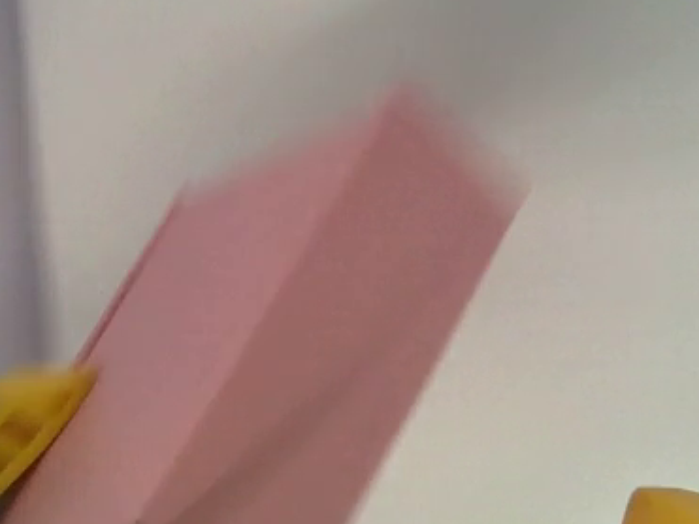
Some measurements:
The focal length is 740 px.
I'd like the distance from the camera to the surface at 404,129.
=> about 154 millimeters
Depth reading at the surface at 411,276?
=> about 157 millimeters
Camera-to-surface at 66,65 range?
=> about 651 millimeters
